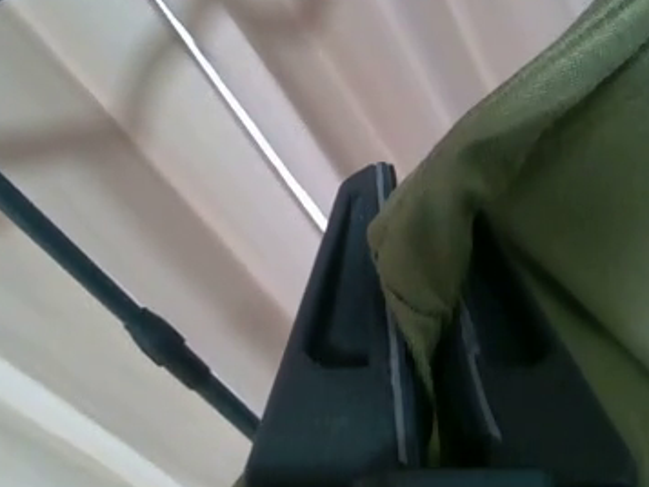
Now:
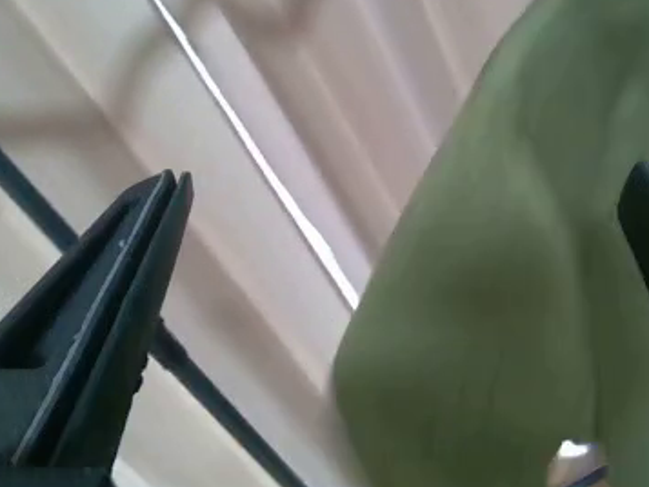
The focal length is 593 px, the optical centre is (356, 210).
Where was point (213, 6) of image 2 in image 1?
[220, 8]
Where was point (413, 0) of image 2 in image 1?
out of view
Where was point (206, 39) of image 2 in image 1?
[215, 42]
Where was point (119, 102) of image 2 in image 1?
[131, 111]
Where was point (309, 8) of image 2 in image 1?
[323, 3]
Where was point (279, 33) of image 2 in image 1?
[291, 31]
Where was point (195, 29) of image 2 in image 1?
[203, 33]
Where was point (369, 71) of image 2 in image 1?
[388, 66]
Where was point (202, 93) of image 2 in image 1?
[214, 99]
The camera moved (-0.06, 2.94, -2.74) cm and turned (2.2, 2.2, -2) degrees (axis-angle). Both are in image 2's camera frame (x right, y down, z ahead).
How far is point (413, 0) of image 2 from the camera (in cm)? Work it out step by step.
Same point in image 1: out of view, so can't triangulate
Depth: about 66.9 cm
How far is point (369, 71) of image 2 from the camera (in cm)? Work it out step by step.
Same point in image 1: (388, 66)
Lens distortion: small
Without the rotation = (388, 66) rotated by (-2.2, -2.2, 2) degrees = (370, 91)
Disparity in y = 91 - 71 = 20 px
Pixels from centre = 91 - 210 = -119 px
Depth = (focal length * move down - pixels from centre * move ahead) / disparity = (593 * 2.94 - (-119) * (-2.74)) / 20 = (1743.42 - 326.06) / 20 = 1417.36 / 20 = 70.9 cm
